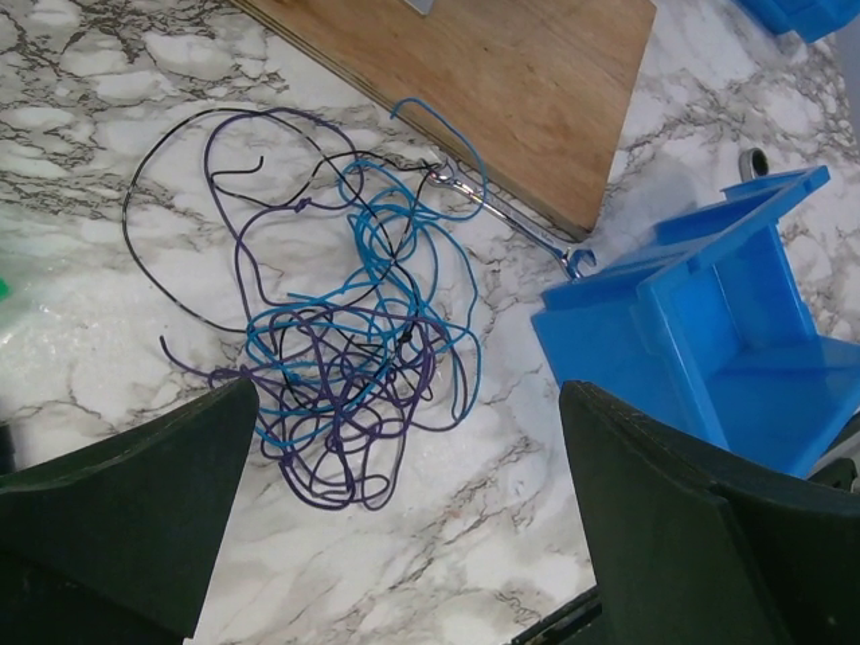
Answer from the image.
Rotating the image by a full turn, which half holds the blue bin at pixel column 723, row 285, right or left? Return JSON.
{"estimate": "right"}
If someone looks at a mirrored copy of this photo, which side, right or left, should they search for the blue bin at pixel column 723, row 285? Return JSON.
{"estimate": "left"}
